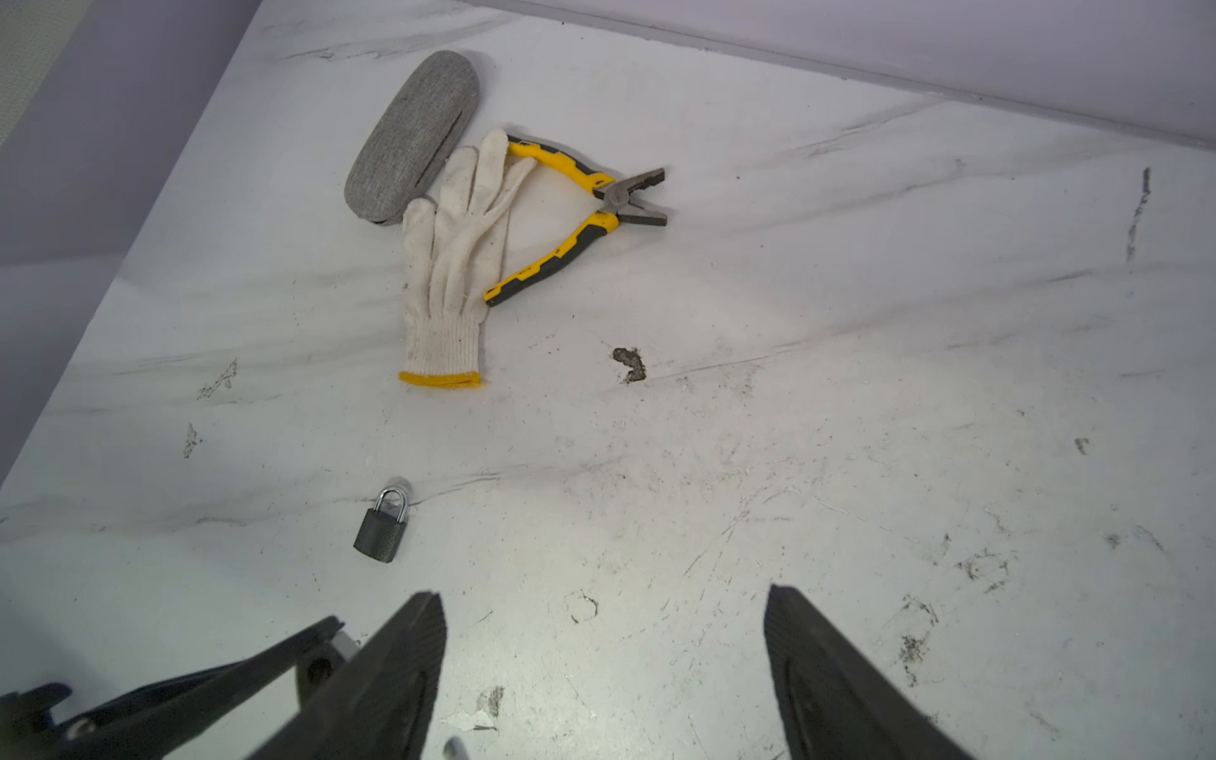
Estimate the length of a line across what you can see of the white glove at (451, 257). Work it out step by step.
Actual size ≈ 20.1 cm
Opposite edges: (420, 384), (478, 152)
Size in pixels = √((478 - 420)² + (384 - 152)²) = 239 px
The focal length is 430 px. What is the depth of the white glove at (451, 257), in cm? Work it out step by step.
Distance = focal length × actual size / size in pixels = 430 × 20.1 / 239 = 36.2 cm
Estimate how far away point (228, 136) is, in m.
0.444
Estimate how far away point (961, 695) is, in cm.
26.3
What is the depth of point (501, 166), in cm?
36.6
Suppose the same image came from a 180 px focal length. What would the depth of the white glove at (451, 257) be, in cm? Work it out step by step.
Distance = focal length × actual size / size in pixels = 180 × 20.1 / 239 = 15.1 cm
